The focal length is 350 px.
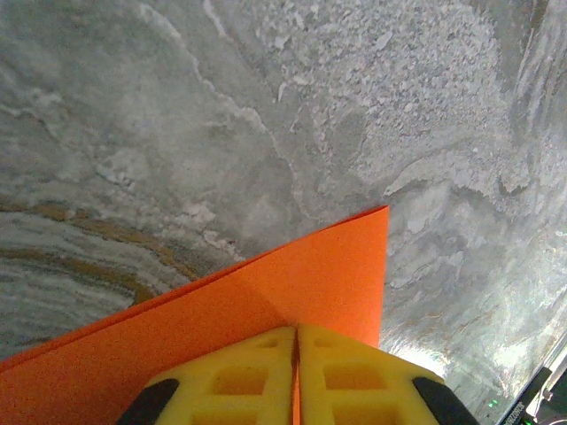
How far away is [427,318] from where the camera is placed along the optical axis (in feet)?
0.481

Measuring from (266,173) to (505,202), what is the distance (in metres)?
0.140

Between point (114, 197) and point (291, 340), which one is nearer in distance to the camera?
point (114, 197)

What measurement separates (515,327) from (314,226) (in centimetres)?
25.1

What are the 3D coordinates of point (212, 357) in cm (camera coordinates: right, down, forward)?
(-1.6, 3.0, 7.2)

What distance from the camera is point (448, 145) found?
0.370 feet

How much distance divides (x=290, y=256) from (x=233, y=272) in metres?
0.015

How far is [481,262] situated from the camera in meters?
0.167

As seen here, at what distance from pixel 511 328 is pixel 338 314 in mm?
216

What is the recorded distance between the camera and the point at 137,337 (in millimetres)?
63

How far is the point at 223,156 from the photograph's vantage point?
64 millimetres

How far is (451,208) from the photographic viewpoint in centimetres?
12.9

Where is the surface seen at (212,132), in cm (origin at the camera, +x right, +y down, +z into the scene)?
(-1.3, -1.4, 6.1)

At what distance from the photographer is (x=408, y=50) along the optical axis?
86mm

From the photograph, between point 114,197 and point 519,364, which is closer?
point 114,197

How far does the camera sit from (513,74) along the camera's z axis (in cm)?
12.7
